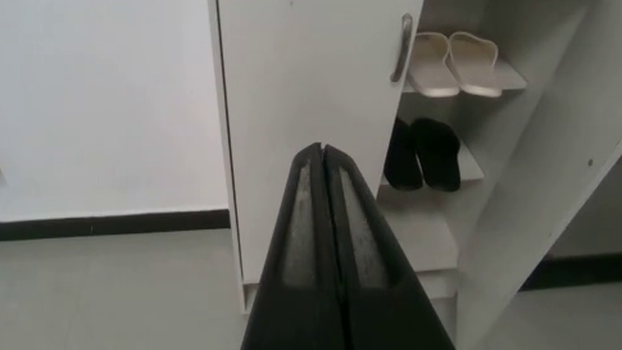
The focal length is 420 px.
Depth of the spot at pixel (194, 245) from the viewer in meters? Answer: The distance from the camera to the spot at pixel (194, 245) comes out to 1.003 m.
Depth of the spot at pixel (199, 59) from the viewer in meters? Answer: The distance from the camera to the spot at pixel (199, 59) comes out to 0.742 m.
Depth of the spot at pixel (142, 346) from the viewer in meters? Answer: The distance from the camera to the spot at pixel (142, 346) comes out to 0.833 m.
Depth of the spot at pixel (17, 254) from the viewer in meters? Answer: The distance from the camera to the spot at pixel (17, 254) comes out to 0.950 m.
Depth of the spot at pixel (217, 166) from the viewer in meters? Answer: The distance from the camera to the spot at pixel (217, 166) comes out to 0.911 m.
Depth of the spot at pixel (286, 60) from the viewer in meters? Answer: The distance from the camera to the spot at pixel (286, 60) comes out to 0.482 m.
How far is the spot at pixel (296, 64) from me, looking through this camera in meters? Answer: The image puts the spot at pixel (296, 64) at a depth of 0.488 m.
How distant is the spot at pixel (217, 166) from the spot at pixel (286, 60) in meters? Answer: Going straight from the spot at pixel (286, 60) to the spot at pixel (217, 166) covers 0.477 m.
